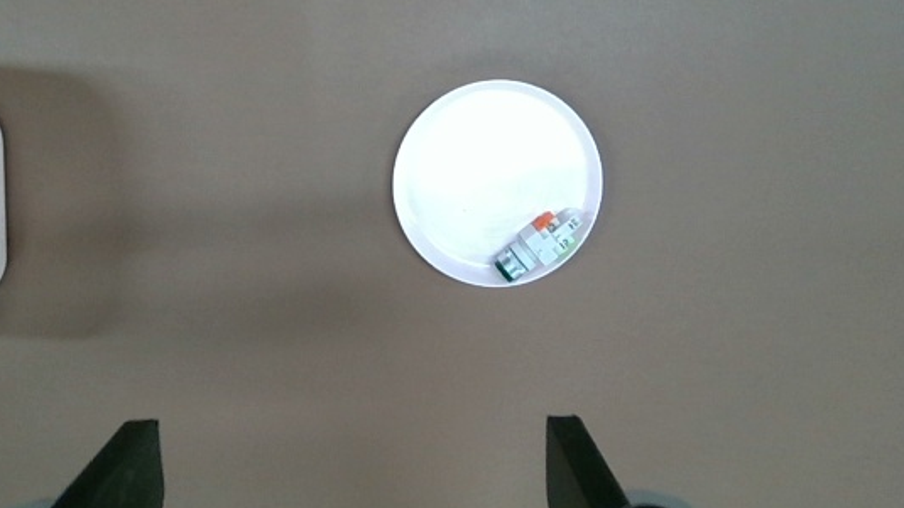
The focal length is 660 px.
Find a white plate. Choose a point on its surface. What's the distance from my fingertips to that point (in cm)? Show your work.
Where the fingertips would meet: at (354, 429), depth ~ 16.4 cm
White plate: at (501, 154), depth ~ 58.7 cm
Forward = object depth - fingertip depth = 58.7 - 16.4 = 42.3 cm
Right of the fingertips ~ 10.3 cm
Down from the fingertips ~ -9.3 cm
Total distance = sqrt(forward**2 + right**2 + down**2) = sqrt(42.3**2 + 10.3**2 + (-9.3)**2) = 44.5 cm
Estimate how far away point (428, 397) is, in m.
0.626
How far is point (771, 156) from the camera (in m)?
0.582
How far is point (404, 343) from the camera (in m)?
0.620
